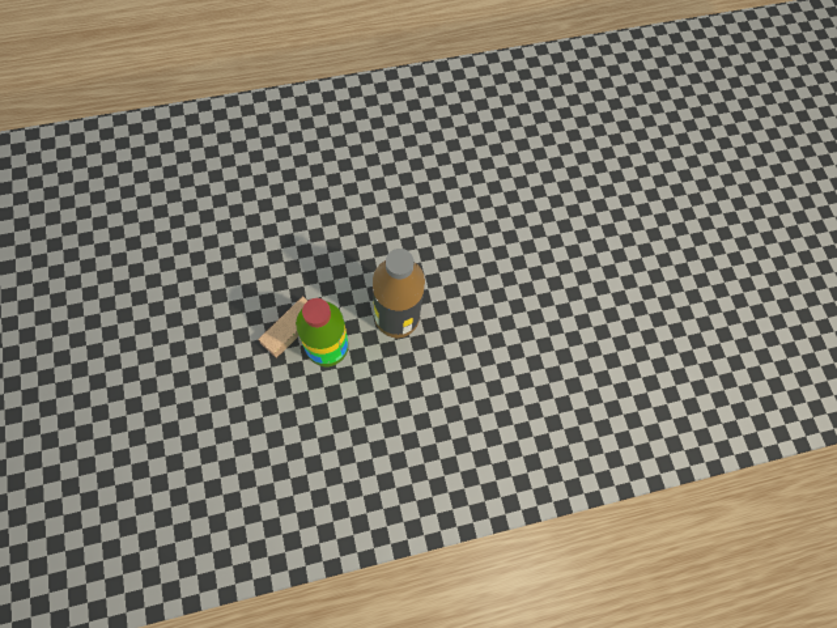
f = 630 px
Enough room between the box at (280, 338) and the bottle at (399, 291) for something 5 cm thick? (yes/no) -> yes
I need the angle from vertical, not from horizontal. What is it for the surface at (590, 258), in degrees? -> 90°
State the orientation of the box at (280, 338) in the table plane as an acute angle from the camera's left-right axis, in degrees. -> 48°
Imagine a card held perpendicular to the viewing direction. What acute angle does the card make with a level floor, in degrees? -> 20°
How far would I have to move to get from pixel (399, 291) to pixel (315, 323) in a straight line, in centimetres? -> 10 cm
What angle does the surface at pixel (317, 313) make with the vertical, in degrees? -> 90°
